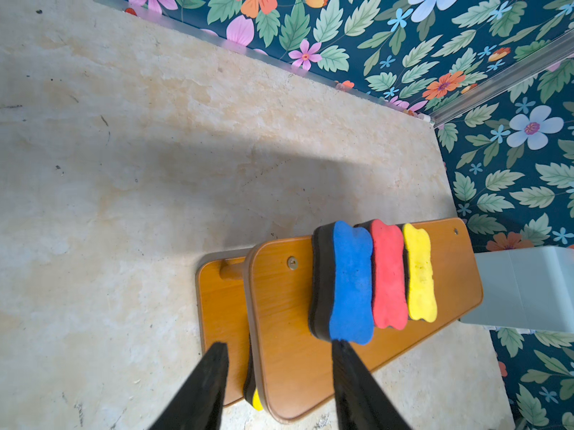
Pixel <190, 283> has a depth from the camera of 0.254 m.
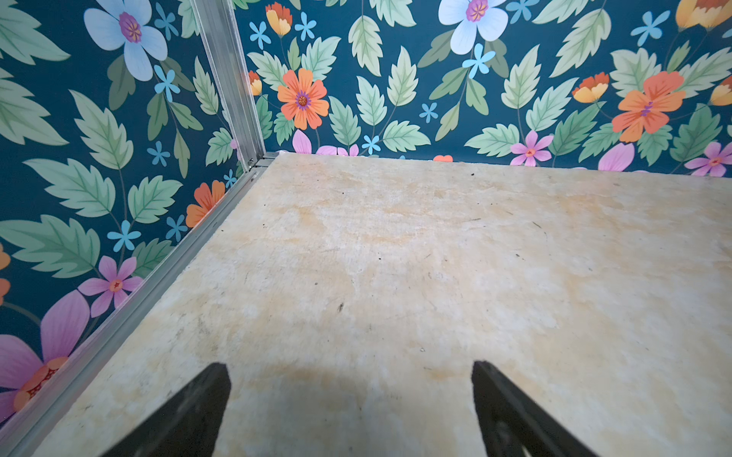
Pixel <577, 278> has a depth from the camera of 0.241 m.
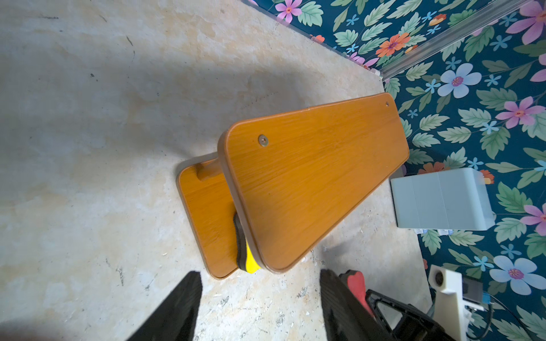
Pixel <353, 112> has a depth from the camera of 0.211 m.
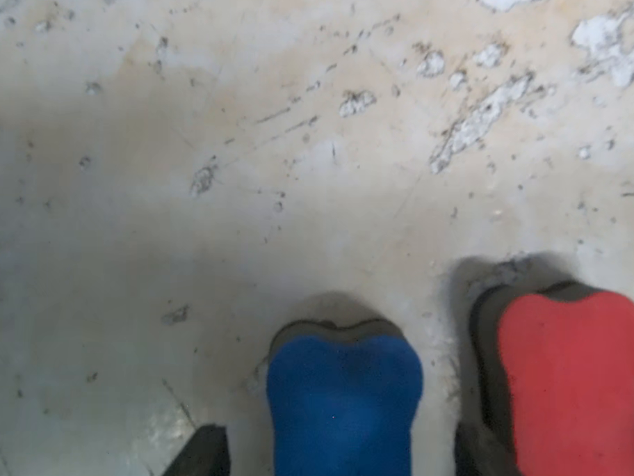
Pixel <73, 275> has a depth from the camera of 0.133 m.
